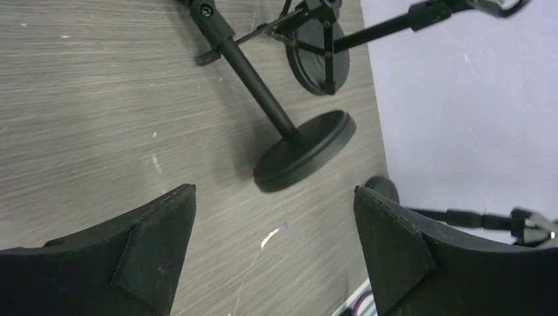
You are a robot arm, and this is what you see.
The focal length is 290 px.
depth from camera for point <469, 36>
Approximately 16 inches
From where this photo was taken, how far away is point <287, 275>?
Approximately 13 inches
Tell me which of point <401, 38> and point <101, 14> sits nearer to the lens.
Point <101, 14>
